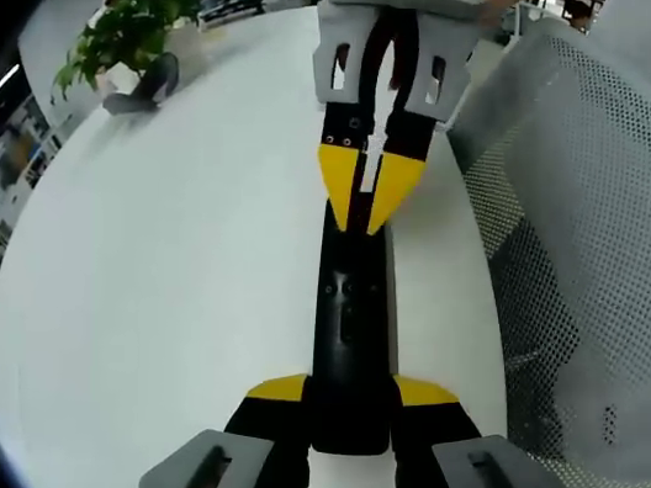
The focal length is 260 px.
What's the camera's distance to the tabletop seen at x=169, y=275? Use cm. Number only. 17.2
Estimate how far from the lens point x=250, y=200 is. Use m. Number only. 0.197
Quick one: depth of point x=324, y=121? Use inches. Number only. 4.9
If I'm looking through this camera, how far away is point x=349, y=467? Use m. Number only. 0.098
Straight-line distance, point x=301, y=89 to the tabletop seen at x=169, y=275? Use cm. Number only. 26.3
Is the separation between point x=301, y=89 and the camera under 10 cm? no
